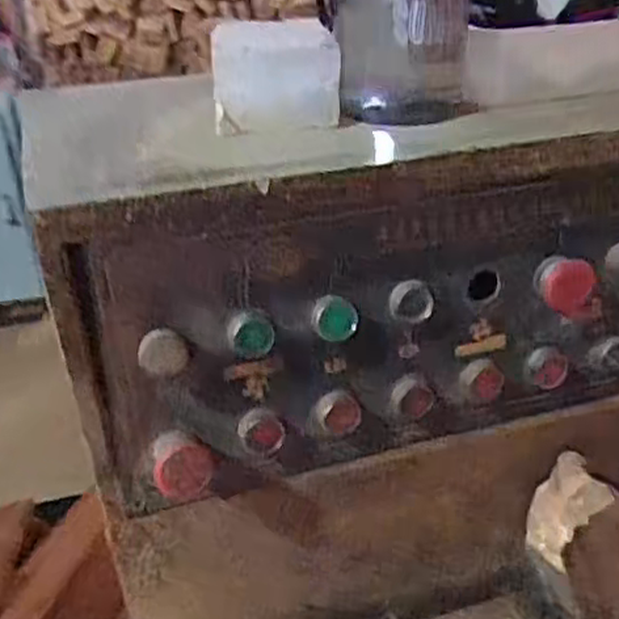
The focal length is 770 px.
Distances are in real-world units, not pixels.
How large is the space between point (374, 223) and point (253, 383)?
0.130m

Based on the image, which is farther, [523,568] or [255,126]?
[523,568]

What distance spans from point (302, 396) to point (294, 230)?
0.122 metres

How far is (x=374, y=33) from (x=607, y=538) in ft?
1.459

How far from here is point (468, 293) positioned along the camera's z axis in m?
0.538

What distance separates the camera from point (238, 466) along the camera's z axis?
522 millimetres

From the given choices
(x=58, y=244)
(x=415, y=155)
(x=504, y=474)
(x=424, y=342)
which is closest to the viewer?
(x=58, y=244)

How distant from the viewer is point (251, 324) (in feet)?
1.566

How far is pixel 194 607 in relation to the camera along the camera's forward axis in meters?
0.579

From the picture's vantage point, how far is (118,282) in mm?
442

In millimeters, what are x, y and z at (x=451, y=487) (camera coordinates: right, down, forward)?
(114, 143, 612)

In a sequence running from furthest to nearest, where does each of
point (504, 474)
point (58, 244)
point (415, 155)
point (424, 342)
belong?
point (504, 474), point (424, 342), point (415, 155), point (58, 244)

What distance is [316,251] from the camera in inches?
18.73

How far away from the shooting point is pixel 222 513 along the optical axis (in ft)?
1.778

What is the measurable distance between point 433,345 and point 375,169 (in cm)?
15.0

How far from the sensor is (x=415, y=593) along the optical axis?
655 millimetres

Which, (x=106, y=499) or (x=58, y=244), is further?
(x=106, y=499)

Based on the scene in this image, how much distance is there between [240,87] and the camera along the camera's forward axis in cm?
48.0

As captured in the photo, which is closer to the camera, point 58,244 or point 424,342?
point 58,244

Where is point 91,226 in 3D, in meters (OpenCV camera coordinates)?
(-0.114, -0.043, 0.409)

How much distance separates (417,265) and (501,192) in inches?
2.80

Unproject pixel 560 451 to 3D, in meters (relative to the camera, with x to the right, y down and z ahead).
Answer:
(0.206, 0.117, 0.625)

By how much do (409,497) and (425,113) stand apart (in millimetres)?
292
